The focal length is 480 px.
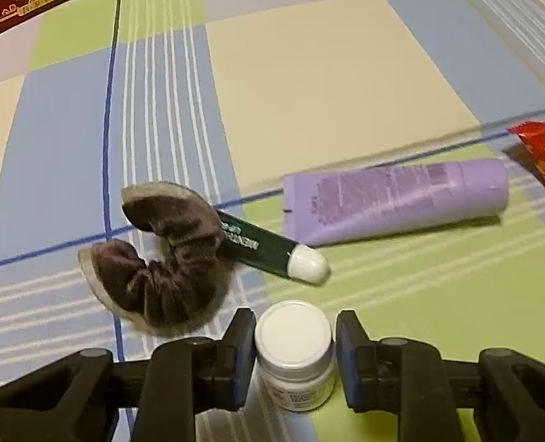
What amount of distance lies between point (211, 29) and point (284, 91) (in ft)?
0.304

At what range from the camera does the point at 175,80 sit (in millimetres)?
302

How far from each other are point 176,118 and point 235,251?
108mm

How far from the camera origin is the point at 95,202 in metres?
0.249

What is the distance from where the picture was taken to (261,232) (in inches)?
8.66

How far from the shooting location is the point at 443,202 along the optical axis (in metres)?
0.210

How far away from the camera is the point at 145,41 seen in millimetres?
332

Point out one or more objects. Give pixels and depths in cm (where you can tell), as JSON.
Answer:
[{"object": "bench", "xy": [334, 67], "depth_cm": 29.7}, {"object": "lilac tube", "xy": [398, 198], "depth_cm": 21.5}, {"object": "white cap", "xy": [309, 266], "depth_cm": 20.6}, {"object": "grey-brown scrunchie", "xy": [164, 265]}, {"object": "small white jar", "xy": [295, 359], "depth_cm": 12.9}]

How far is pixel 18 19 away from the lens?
0.367 meters

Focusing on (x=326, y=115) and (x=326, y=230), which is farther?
(x=326, y=115)

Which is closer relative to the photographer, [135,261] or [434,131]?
[135,261]

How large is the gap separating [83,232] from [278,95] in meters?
0.141

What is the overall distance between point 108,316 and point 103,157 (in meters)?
0.102

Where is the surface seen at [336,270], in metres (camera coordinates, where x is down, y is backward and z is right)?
(0.023, -0.216, 0.029)

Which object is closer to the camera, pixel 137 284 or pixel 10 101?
pixel 137 284

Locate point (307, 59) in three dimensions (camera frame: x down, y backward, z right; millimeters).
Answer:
(-107, -303, 22)

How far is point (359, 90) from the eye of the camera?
0.283 metres

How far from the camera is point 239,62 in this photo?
0.307m
